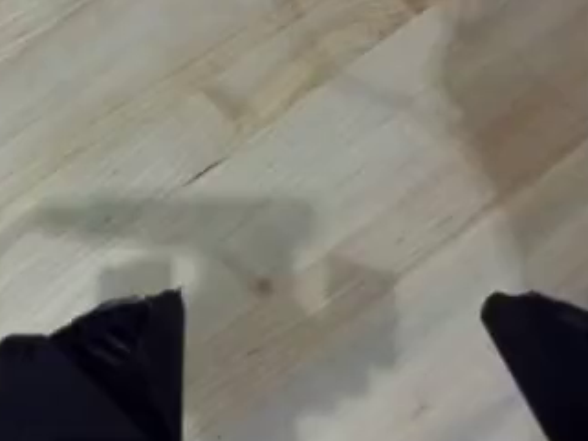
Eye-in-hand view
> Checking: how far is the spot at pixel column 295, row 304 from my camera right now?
The depth is 17.3 in.
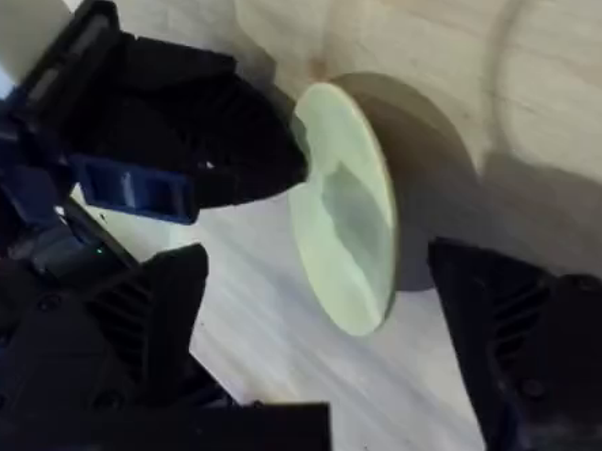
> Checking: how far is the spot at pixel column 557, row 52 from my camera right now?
The depth is 6.2 in.
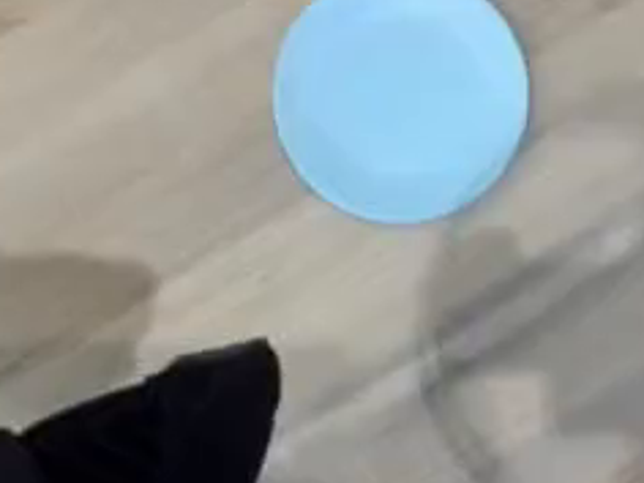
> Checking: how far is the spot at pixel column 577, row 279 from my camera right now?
The depth is 17.4 in.
